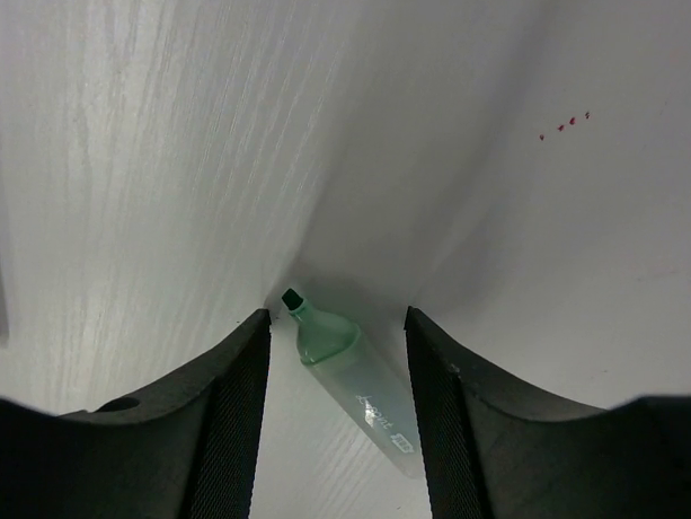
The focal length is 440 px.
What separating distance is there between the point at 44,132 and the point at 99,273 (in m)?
0.04

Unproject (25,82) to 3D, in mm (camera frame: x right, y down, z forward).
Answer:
(-81, -45, 110)

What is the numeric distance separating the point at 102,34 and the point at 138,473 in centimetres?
10.1

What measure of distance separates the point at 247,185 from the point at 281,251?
23 millimetres

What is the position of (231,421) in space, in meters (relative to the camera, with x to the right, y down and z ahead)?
(-0.024, 0.035, 0.094)

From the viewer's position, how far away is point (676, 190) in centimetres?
12.8

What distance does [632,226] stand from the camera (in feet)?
0.44

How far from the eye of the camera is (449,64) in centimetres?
10.9

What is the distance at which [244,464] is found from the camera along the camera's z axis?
105mm

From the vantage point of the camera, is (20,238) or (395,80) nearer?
(395,80)

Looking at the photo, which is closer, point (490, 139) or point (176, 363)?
point (490, 139)

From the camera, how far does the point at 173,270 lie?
0.460 ft

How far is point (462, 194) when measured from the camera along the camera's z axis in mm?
128

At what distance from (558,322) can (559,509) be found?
11.4cm

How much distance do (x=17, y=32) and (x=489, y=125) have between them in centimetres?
12.0

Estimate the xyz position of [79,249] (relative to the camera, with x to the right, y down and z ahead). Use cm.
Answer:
(-8.3, -0.3, 13.6)

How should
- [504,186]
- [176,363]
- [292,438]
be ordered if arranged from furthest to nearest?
[292,438]
[176,363]
[504,186]

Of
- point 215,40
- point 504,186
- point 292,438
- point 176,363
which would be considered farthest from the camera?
point 292,438

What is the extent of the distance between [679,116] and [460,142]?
58 mm

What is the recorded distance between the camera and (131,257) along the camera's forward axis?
13.8cm

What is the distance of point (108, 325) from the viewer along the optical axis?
0.15 m

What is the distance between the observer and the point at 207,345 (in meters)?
0.16
